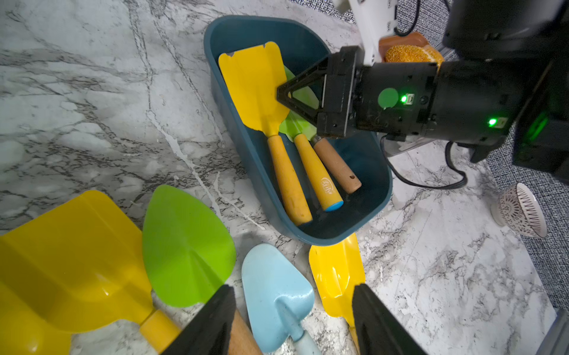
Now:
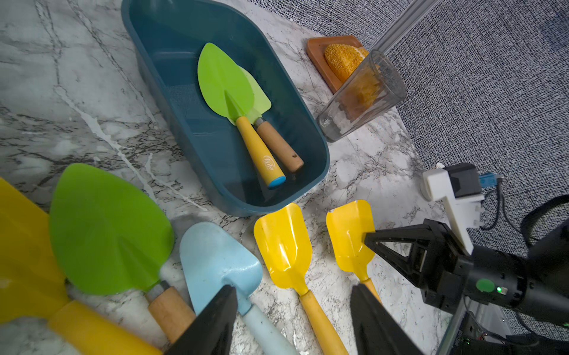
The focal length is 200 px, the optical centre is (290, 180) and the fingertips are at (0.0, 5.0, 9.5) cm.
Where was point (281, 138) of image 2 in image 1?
[339, 157]
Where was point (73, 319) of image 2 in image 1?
[157, 325]
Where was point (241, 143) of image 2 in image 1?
[299, 162]
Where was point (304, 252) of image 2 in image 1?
[355, 281]
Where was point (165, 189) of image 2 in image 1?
[229, 207]
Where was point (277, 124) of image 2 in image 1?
[334, 140]
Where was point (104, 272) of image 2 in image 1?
[180, 285]
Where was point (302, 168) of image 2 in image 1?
[360, 191]
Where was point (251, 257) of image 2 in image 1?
[303, 281]
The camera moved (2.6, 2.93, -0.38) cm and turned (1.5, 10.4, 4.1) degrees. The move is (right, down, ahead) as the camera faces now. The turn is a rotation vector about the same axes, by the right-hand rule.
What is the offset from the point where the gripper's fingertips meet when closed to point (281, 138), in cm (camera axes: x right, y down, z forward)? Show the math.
Match in image 1: (339, 157)
Lens distortion: small, but non-square pixels can throw off triangulation
Estimated depth ≈ 27.6 cm
Right of the camera ≈ -1.2 cm
Down from the camera ≈ -5.4 cm
From the fingertips = (right, down, depth) - fingertips = (-1.2, -5.4, 27.6) - (0.0, 5.0, 9.5) = (-1.2, -10.4, 18.1) cm
Between the fingers? no
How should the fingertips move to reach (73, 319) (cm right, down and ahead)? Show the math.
Match in image 1: (157, 325)
Lens distortion: small
Corrected for the turn = (157, 325) rotated by (-1.5, -10.4, -4.1) degrees = (106, 369)
Shift in y = 369 - 319 = 50 px
Pixels from centre = 369 - 180 = 189 px
Depth = (focal length * move down - pixels from centre * move ahead) / shift = (200 * 2.93 - 189 * (-0.38)) / 50 = (586 - (-71.82)) / 50 = 657.82 / 50 = 13.2 cm
Right of the camera ≈ -14.4 cm
Down from the camera ≈ 8.6 cm
From the fingertips = (right, down, depth) - fingertips = (-14.4, 8.6, 13.2) - (0.0, 5.0, 9.5) = (-14.4, 3.6, 3.7) cm
Between the fingers? no
